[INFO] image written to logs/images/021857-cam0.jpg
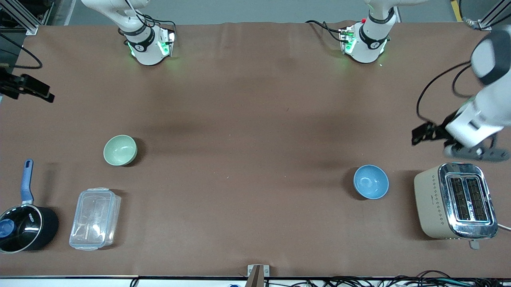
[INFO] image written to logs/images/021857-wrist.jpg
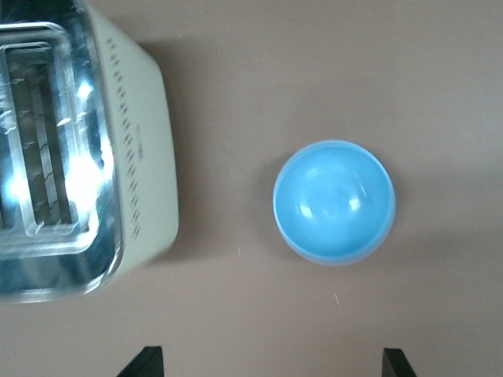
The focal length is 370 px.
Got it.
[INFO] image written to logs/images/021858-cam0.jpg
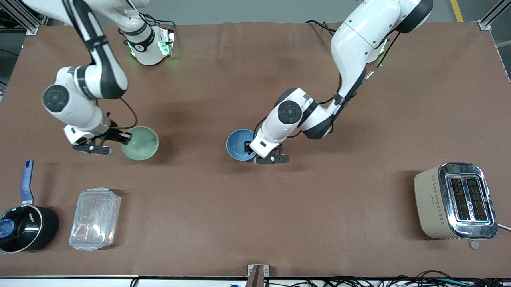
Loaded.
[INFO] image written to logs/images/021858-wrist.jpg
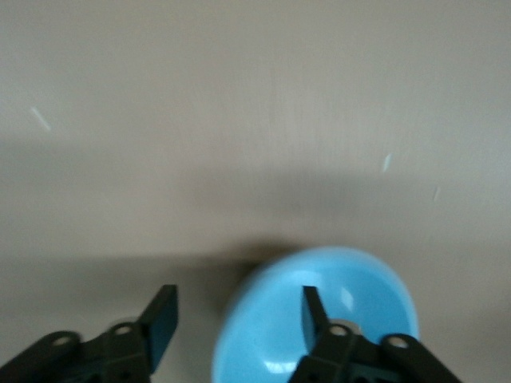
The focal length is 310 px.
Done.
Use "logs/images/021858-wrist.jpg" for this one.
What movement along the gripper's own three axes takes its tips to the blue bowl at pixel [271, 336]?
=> Estimate: 2.0 centimetres right, 4.3 centimetres down and 5.1 centimetres forward.
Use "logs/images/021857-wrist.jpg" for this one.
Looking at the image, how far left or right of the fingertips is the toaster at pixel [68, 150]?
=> For the toaster at pixel [68, 150]: 17.2 centimetres left.
